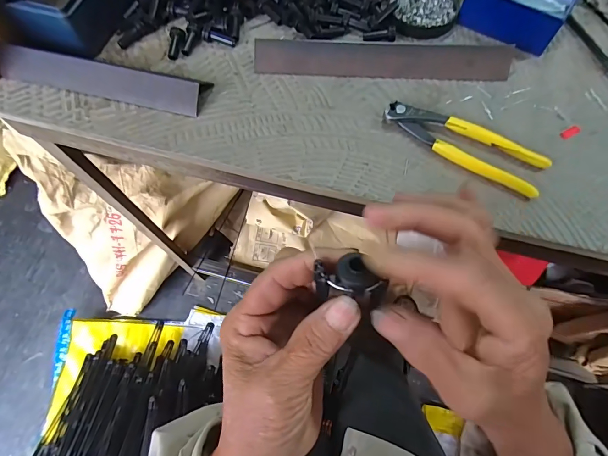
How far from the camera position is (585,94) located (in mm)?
396

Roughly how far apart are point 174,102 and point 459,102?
1.021 feet

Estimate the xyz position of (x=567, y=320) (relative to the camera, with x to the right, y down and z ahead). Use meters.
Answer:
(0.713, 0.250, 0.970)

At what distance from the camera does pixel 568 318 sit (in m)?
0.966

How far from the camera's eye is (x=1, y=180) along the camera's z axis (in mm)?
1279

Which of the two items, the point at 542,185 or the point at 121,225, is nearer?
the point at 542,185

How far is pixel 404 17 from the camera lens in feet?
1.453

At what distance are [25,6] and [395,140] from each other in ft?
1.362

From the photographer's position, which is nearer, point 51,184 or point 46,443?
point 51,184

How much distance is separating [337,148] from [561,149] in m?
0.227

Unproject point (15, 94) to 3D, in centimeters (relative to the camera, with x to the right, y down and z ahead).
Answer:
(-32.9, -15.2, 40.9)

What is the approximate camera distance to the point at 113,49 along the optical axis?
1.425ft

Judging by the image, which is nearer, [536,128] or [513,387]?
[513,387]

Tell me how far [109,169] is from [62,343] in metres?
0.659

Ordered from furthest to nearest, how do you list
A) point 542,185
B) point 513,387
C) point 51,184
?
point 51,184 > point 542,185 > point 513,387

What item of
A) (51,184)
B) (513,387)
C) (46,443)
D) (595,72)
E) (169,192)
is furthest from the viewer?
(46,443)

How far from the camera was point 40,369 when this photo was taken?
1.056 meters

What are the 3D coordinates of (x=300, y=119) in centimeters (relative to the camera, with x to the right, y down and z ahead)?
(-0.4, -11.6, 38.4)

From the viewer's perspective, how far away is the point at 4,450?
99.3 cm

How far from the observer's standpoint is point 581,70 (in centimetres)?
41.0

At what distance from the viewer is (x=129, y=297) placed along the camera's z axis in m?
1.045

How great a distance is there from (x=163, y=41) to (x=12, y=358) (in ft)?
3.702

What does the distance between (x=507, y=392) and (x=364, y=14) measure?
0.439 m
